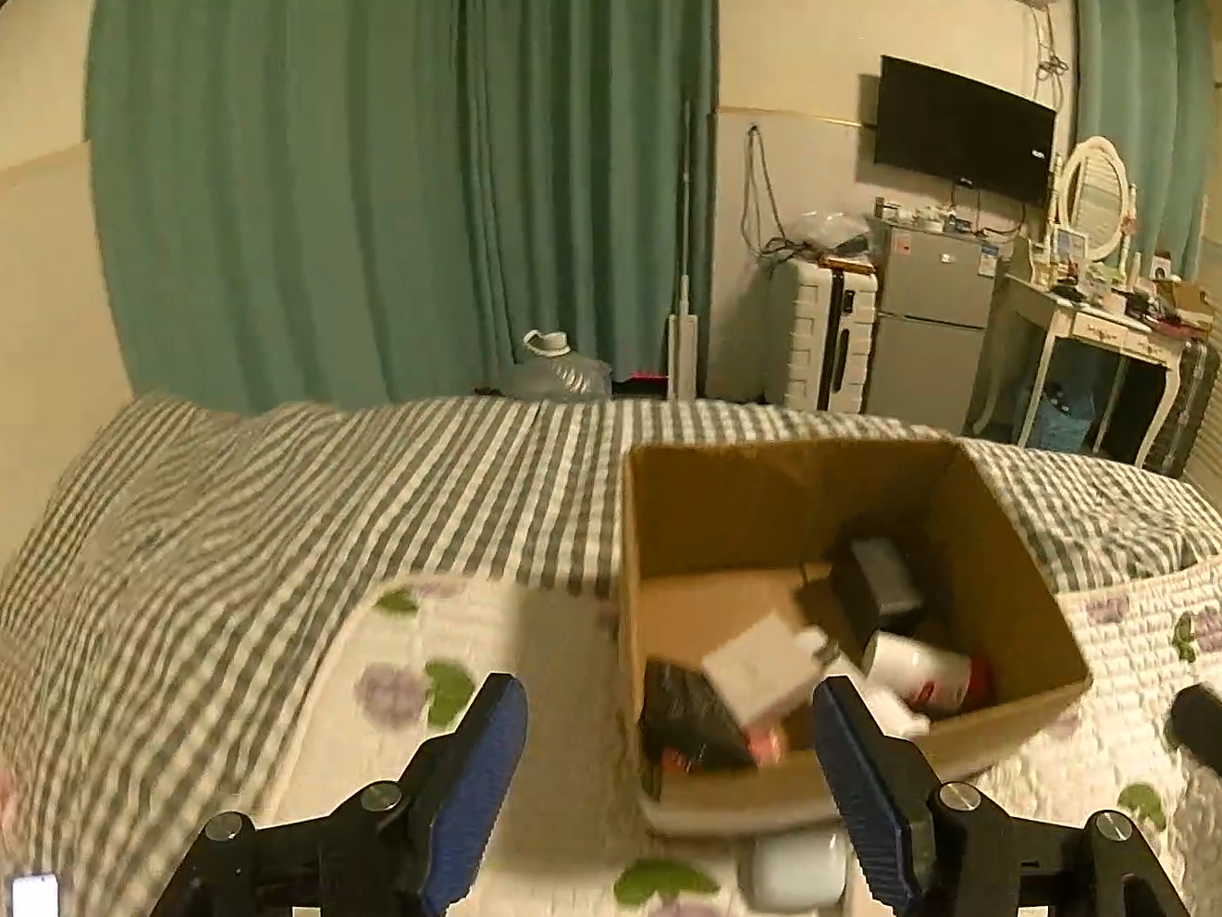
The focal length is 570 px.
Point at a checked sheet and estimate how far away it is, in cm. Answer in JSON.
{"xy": [226, 537], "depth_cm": 35.4}
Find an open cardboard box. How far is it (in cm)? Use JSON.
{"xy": [1021, 592], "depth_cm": 27.1}
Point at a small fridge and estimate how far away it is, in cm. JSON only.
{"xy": [929, 324], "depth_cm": 161.1}
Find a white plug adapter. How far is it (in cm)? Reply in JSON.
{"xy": [762, 671], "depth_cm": 28.8}
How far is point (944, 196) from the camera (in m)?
1.632
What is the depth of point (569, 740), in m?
0.298
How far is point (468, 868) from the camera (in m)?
0.071
